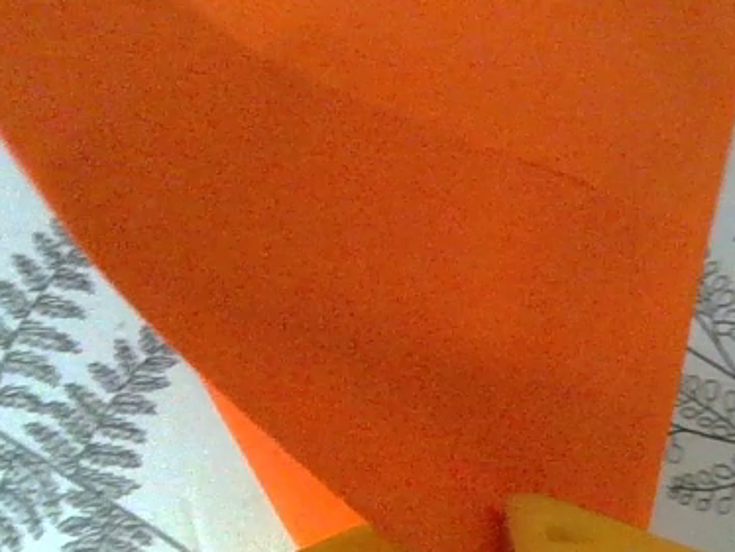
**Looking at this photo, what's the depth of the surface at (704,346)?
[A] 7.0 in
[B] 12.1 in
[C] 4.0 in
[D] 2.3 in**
[C] 4.0 in

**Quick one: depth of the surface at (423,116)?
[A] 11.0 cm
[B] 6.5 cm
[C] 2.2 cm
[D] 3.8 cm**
[A] 11.0 cm

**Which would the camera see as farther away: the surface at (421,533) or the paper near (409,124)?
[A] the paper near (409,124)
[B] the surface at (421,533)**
[A] the paper near (409,124)

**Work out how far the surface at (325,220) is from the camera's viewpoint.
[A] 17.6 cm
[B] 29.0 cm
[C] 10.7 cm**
[C] 10.7 cm

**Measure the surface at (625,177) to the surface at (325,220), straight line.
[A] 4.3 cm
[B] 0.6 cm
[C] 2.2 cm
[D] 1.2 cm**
[A] 4.3 cm

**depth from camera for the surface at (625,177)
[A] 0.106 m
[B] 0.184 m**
[A] 0.106 m

